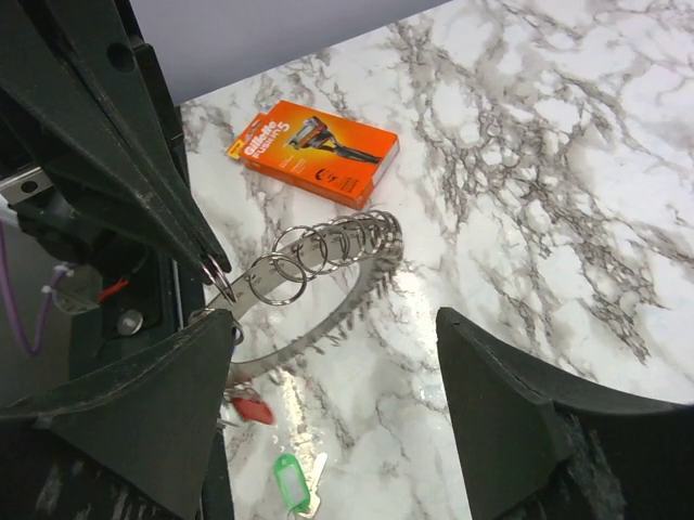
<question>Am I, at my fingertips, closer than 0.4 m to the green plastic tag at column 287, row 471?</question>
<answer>Yep</answer>
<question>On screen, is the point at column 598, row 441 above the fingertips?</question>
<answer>Nope</answer>
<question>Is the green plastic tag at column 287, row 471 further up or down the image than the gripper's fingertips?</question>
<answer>Down</answer>
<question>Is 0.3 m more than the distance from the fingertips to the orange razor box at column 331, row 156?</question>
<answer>Nope</answer>
